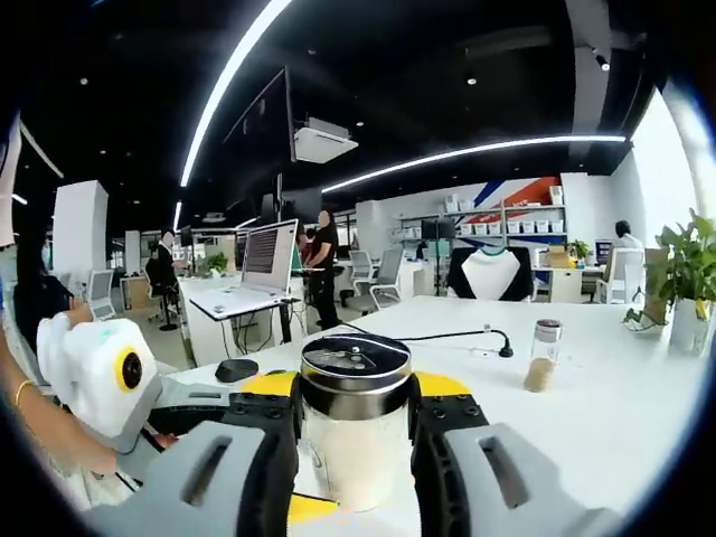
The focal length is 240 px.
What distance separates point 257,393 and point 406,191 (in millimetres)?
6154

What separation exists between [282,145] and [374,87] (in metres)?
2.451

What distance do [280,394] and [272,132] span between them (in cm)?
69.9

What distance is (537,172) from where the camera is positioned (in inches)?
139.95

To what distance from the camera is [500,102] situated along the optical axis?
2036mm

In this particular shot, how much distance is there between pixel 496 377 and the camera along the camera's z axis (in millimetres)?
359

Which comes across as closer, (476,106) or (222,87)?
(222,87)

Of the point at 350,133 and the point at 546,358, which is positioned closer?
the point at 546,358

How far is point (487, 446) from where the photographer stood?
4.5 centimetres

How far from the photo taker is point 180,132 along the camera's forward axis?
2300mm

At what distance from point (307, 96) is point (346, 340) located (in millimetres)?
3090

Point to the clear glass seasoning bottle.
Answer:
[356, 436]

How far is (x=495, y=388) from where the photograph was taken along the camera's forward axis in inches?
12.71

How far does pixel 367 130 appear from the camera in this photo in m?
3.195

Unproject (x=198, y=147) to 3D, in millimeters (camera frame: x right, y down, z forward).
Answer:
(-2092, -1612, 2337)

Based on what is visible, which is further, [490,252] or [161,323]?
[161,323]

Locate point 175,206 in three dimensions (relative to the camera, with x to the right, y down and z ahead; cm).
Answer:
(-478.0, -162.6, 477.3)

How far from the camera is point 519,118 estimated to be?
7.346ft
